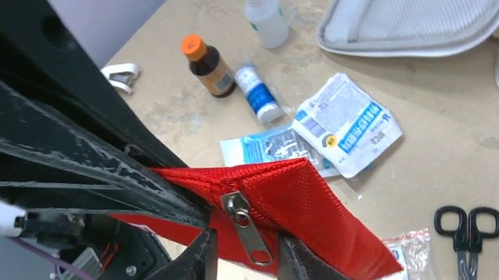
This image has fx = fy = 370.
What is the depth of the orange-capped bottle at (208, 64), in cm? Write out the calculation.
Physical size ≈ 9.8 cm
Endpoints: (185, 38), (232, 92)
Apparent size = √((232 - 185)² + (92 - 38)²) = 72 px
Depth = focal length · physical size / apparent size = 370 · 9.8 / 72 = 50.4 cm
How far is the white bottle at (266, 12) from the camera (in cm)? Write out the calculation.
Physical size ≈ 4.3 cm
Endpoints: (248, 20), (280, 8)
Apparent size = √((280 - 248)² + (20 - 8)²) = 34 px
Depth = focal length · physical size / apparent size = 370 · 4.3 / 34 = 46.8 cm
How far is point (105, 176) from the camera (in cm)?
11.4
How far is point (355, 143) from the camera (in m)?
0.427
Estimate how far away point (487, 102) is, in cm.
40.7
